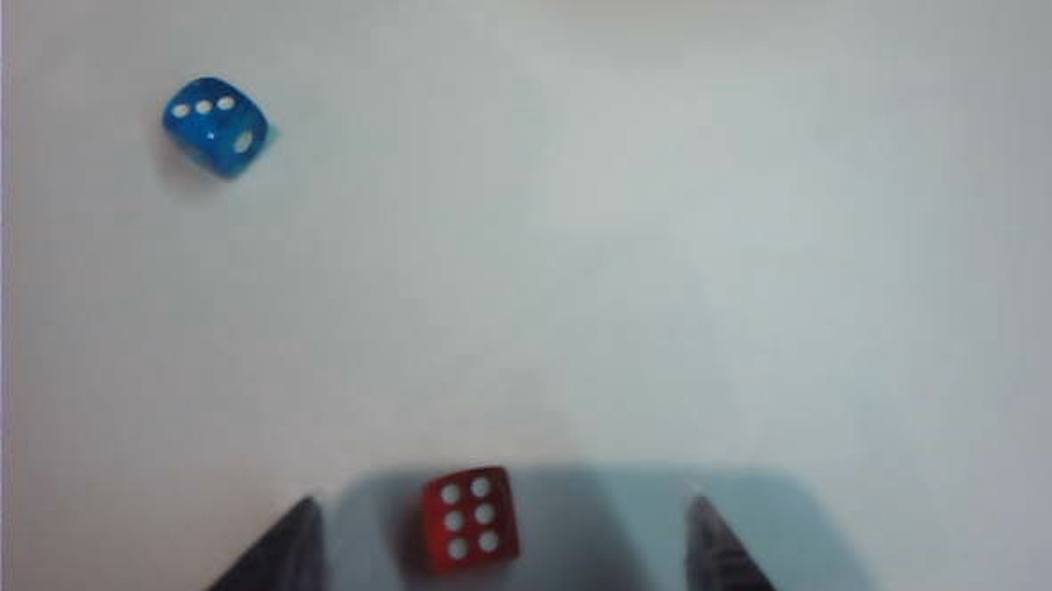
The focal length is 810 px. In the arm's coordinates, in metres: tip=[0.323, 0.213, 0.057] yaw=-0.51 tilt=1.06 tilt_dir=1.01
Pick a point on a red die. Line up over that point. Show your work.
Red die: pixel (467, 520)
Going straight down, the gripper lands at: (502, 510)
Error right in the picture ≈ -0.005 m
Error up in the picture ≈ -0.002 m
Picture right, in the arm's axes = (cos(yaw), sin(yaw)) = (cos(-0.51), sin(-0.51)) = (0.873, -0.488)
Picture up, in the arm's axes = (-sin(yaw), cos(yaw)) = (0.488, 0.873)
Move = error right × picture right + error up × picture up = -0.005 × (0.873, -0.488) + (-0.002) × (0.488, 0.873) = (-0.005, 0.001) m
Target = tip + move = (0.323, 0.213) + (-0.005, 0.001) = (0.318, 0.214) m
Distance to move = √((-0.005)² + 0.001²) = 0.005 m
Lined up before moving (within 0.02 m)? 0.005 < 0.02, so yes
